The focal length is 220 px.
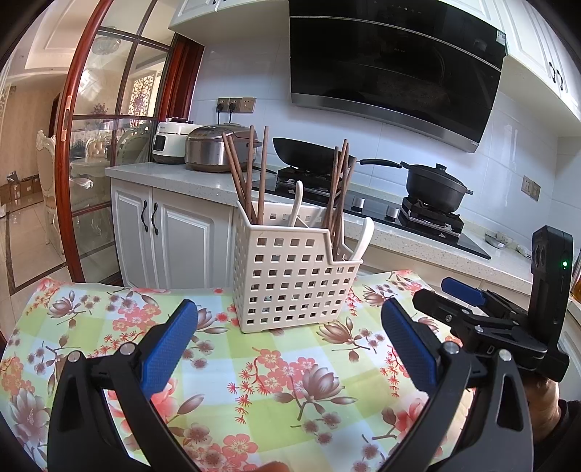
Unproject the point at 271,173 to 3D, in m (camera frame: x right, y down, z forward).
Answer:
(-0.087, -0.319, 1.046)

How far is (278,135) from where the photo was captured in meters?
1.062

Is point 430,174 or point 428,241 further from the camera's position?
point 430,174

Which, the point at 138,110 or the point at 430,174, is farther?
the point at 138,110

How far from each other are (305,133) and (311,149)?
0.454 m

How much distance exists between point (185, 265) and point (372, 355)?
71.0 cm

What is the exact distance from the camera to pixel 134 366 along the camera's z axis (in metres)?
0.052

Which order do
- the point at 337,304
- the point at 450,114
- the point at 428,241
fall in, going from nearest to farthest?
the point at 337,304 → the point at 428,241 → the point at 450,114

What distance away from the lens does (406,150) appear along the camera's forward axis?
887 millimetres

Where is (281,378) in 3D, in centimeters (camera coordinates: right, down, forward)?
(-0.8, 15.0, 20.7)

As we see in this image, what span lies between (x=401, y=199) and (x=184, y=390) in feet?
3.451

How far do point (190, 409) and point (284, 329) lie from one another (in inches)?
6.40

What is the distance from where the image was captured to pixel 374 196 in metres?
0.954

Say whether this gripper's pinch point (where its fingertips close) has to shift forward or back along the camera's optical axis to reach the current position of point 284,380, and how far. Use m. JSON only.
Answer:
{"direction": "forward", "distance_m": 0.074}

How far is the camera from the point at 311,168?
2.304 feet

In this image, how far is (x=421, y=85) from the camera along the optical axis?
2.015 ft

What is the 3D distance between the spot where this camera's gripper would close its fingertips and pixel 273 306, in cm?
13.0

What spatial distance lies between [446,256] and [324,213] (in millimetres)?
353

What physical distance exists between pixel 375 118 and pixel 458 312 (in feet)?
3.160

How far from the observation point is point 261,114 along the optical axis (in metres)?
1.056

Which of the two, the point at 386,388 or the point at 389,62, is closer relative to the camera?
the point at 386,388

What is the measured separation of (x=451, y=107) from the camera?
616 mm

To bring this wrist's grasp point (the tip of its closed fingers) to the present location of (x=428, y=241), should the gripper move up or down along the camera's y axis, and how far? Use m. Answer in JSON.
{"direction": "up", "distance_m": 0.029}

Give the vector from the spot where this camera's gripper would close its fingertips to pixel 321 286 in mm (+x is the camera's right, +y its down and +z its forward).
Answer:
(39, 22, 132)

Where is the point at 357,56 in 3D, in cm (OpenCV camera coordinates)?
(27.0, -72.2, 63.6)

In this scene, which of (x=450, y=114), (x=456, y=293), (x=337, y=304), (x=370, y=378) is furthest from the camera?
(x=450, y=114)

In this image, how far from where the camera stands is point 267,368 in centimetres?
21.7
